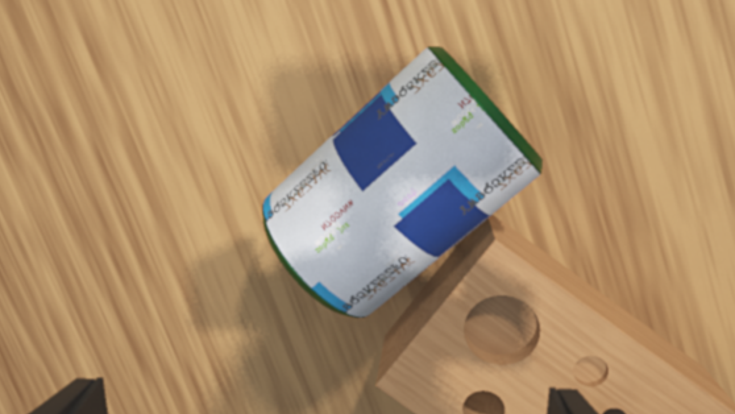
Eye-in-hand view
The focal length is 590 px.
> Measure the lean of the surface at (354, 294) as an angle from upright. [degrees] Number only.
57
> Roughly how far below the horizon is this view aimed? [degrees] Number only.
75
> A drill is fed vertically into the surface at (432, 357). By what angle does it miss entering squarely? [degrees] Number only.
0
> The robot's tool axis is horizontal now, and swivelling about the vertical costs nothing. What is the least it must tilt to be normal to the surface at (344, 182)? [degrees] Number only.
59
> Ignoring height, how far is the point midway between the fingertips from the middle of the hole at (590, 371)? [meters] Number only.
0.12
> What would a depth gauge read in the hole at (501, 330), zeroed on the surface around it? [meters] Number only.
0.01
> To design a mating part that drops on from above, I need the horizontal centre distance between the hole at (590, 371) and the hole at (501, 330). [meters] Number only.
0.04
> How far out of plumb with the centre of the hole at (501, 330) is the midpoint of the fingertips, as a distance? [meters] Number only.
0.08
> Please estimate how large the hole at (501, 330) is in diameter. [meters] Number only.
0.03
